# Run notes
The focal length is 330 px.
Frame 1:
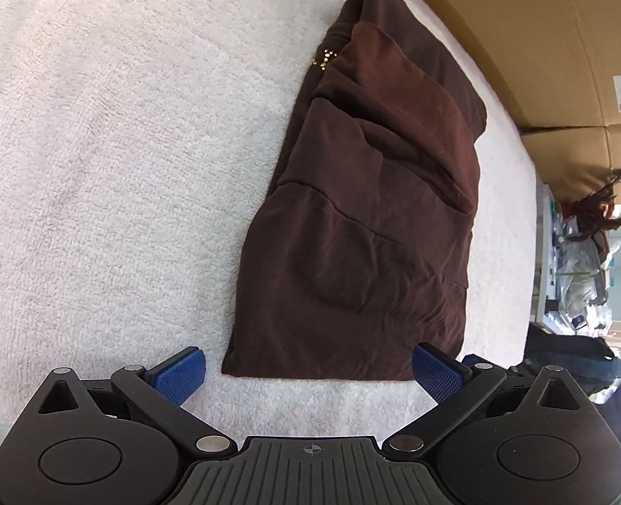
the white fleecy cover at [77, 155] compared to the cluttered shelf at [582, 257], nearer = The white fleecy cover.
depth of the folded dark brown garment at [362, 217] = 18.2 cm.
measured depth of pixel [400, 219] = 20.0 cm.
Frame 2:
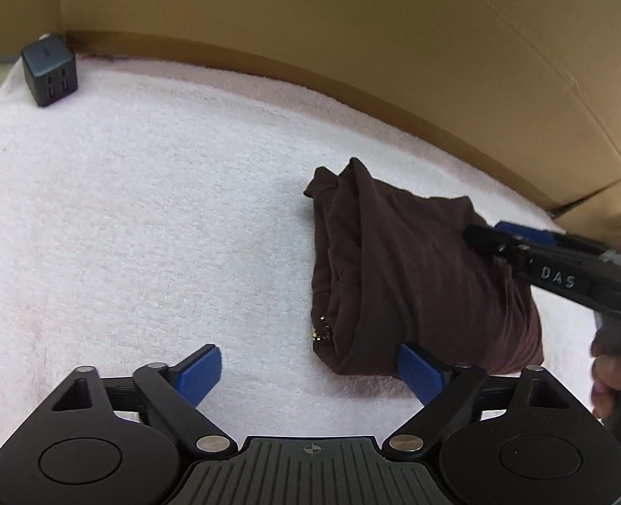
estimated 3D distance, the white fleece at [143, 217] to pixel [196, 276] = 5.6 cm.
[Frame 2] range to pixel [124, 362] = 15.9 cm.
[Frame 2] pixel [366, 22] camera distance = 21.4 cm.
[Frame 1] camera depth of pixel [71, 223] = 11.4 cm.
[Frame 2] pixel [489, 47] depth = 20.8 cm.
